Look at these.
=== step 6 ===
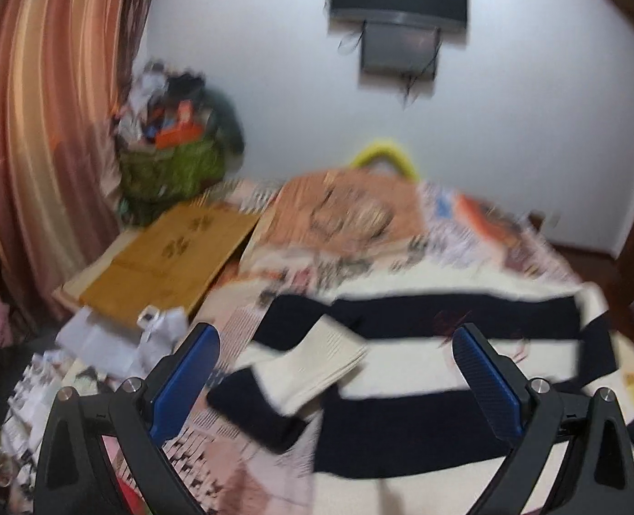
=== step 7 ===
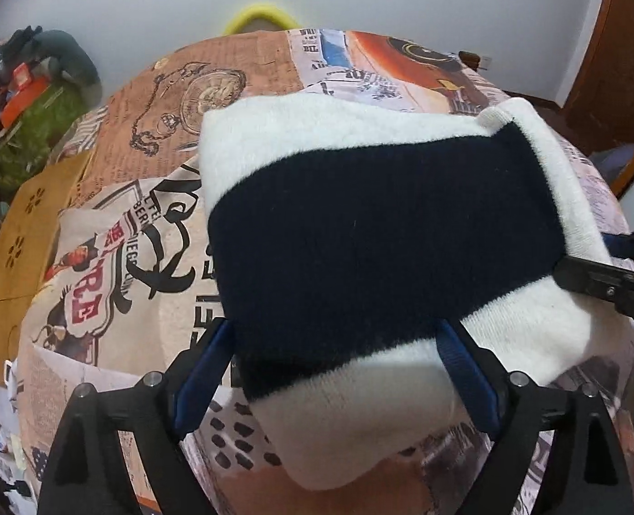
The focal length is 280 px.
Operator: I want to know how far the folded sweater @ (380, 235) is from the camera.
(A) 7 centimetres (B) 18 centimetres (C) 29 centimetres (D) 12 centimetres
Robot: (D) 12 centimetres
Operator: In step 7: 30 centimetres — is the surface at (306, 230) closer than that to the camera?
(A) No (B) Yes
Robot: (B) Yes
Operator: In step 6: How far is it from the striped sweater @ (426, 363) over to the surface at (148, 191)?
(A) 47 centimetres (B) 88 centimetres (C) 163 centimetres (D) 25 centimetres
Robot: (C) 163 centimetres
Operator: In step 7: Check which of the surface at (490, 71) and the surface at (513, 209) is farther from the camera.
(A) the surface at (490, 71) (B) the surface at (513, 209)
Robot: (A) the surface at (490, 71)
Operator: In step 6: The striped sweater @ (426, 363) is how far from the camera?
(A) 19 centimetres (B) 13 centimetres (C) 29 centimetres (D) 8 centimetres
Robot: (C) 29 centimetres
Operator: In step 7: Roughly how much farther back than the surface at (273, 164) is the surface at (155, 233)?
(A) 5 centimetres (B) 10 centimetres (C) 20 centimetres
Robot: (B) 10 centimetres
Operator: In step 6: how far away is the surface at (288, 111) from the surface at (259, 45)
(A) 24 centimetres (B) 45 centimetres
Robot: (B) 45 centimetres
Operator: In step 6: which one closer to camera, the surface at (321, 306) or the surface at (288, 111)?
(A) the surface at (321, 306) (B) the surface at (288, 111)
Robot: (A) the surface at (321, 306)
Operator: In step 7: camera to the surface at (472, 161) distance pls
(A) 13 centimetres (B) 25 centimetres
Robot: (A) 13 centimetres
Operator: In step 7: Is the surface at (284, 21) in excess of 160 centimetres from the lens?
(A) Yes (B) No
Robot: (B) No
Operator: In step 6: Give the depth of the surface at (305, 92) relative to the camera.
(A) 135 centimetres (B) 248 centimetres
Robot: (A) 135 centimetres
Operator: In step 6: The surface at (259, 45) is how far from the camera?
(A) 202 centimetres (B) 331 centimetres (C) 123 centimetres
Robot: (C) 123 centimetres
